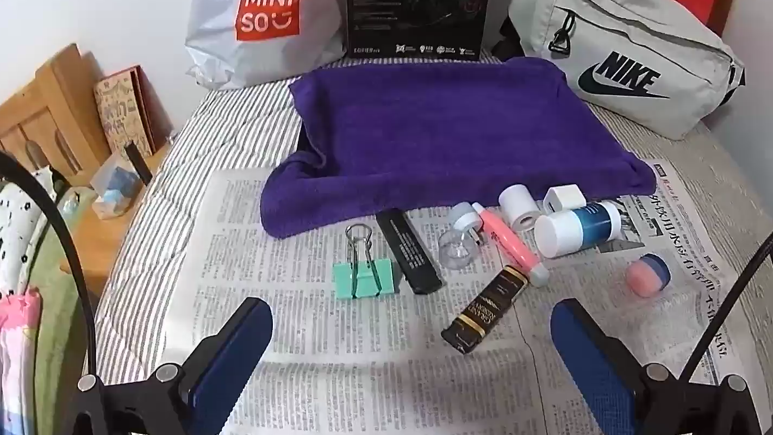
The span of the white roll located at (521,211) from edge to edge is 2.9 cm.
